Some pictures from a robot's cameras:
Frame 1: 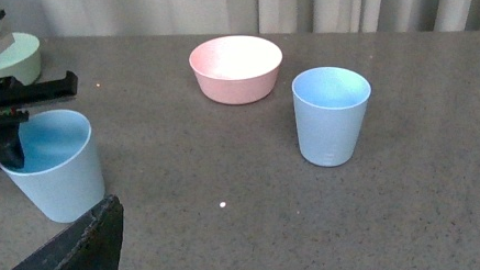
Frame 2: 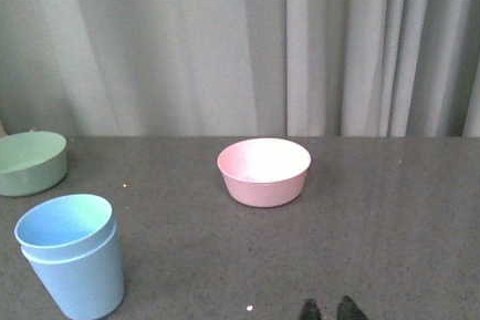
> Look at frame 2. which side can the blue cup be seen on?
Left
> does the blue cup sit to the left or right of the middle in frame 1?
Right
